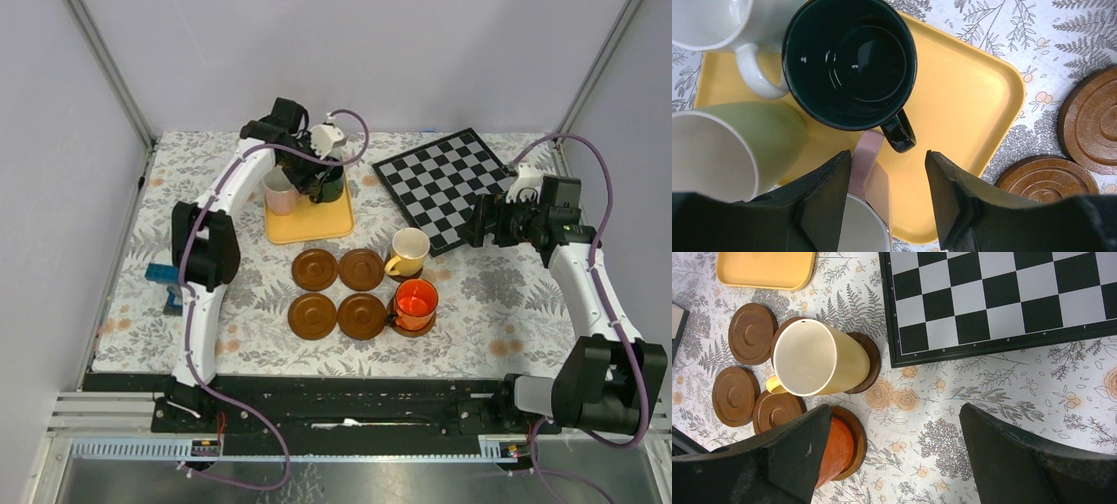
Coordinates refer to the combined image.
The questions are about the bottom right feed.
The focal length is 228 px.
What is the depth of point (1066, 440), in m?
0.248
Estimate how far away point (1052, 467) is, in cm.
6.1
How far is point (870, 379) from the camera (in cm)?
32.0
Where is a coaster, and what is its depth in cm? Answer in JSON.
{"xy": [875, 366], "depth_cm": 31.9}
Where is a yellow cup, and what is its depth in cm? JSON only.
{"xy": [813, 356], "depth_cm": 27.1}
